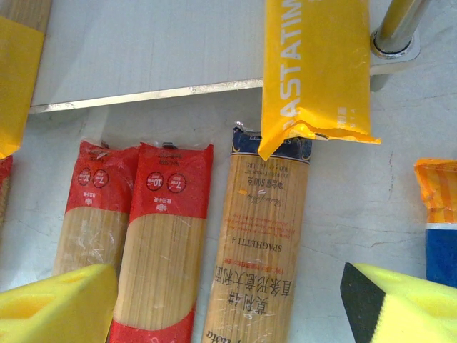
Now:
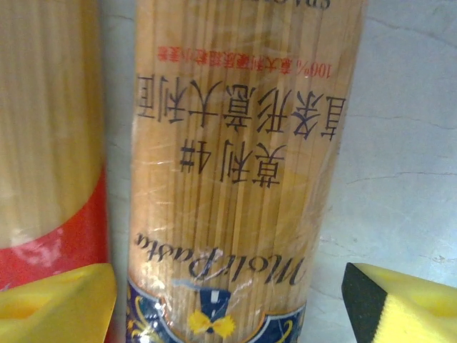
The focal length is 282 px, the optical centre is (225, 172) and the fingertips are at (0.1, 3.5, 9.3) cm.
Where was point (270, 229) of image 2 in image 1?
[262, 333]
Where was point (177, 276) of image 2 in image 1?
out of view
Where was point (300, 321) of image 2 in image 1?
out of view
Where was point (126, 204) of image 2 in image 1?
[202, 317]
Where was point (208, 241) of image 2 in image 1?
[237, 336]
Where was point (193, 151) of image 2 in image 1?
[234, 296]
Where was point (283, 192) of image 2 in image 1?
[267, 317]
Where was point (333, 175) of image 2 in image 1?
[293, 313]
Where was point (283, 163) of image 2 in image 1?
[267, 305]
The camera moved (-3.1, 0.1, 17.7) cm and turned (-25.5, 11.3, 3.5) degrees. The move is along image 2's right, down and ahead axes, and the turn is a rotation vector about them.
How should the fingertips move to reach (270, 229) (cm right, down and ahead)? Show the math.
In image 1: (262, 333)
Lens distortion: small
Without the rotation = (262, 333) rotated by (25.5, -11.3, -3.5) degrees = (209, 191)
Parallax in x = 209 − 270 = -61 px
Pixels from centre = 209 − 225 = -16 px
Depth = (focal length × move right − pixels from centre × move ahead) ÷ parallax = (282 × (-3.1) − (-16) × 17.7) ÷ (-61) = (-874.2 − (-283.2)) ÷ (-61) = -591 ÷ (-61) = 9.7 cm
Right of the camera = (x − centre x) × depth ÷ focal length = (270 − 225) × 9.7 ÷ 282 = 1.5 cm
Down from the camera = (y − centre y) × depth ÷ focal length = (229 − 172) × 9.7 ÷ 282 = 2.0 cm
Offset = (right, down, depth) − fingertips = (1.5, 2.0, 9.7) − (0.1, 3.5, 9.3) = (1.4, -1.5, 0.4) cm
Would the fingertips close on that exact spot? maybe
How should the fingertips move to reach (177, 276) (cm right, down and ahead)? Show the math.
In image 1: out of view, so can't triangulate
Estimated depth ≈ 10.6 cm
Right of the camera = (x − centre x) × depth ÷ focal length = (177 − 225) × 10.6 ÷ 282 = -1.8 cm
Down from the camera = (y − centre y) × depth ÷ focal length = (276 − 172) × 10.6 ÷ 282 = 3.9 cm
Offset = (right, down, depth) − fingertips = (-1.8, 3.9, 10.6) − (0.1, 3.5, 9.3) = (-1.9, 0.4, 1.3) cm
Would the fingertips close on that exact spot? maybe
